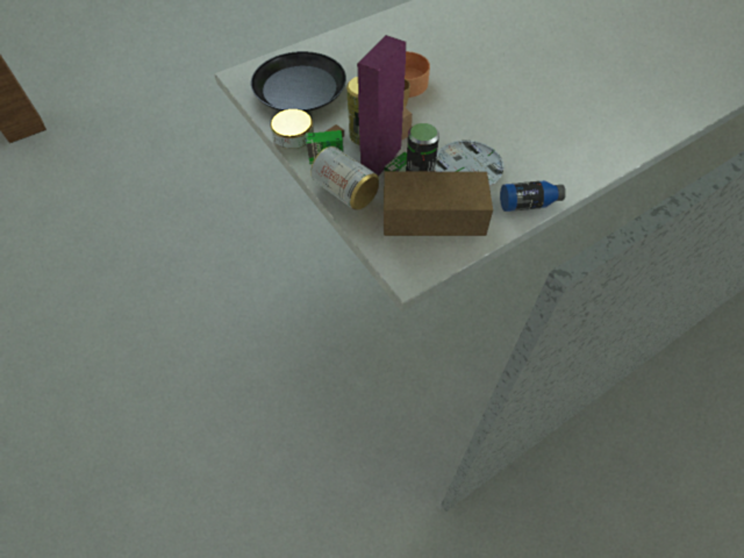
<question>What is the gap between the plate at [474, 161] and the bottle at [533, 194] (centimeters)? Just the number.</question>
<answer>2.8</answer>
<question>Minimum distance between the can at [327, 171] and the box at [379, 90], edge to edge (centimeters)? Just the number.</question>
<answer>2.5</answer>
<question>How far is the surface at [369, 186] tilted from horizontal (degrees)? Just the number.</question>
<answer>89</answer>
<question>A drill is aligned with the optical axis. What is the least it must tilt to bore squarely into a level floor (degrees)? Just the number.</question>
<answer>34</answer>
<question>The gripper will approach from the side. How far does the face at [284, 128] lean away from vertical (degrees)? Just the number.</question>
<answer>88</answer>
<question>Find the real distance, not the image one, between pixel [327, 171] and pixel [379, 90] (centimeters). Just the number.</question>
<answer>16.9</answer>
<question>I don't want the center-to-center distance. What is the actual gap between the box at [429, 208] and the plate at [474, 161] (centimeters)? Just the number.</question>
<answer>1.4</answer>
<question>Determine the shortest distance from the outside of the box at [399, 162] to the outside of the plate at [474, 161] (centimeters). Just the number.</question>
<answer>4.4</answer>
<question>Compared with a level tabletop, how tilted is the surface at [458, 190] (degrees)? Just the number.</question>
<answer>0</answer>
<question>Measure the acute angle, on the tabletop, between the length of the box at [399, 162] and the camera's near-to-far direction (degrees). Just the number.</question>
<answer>44</answer>
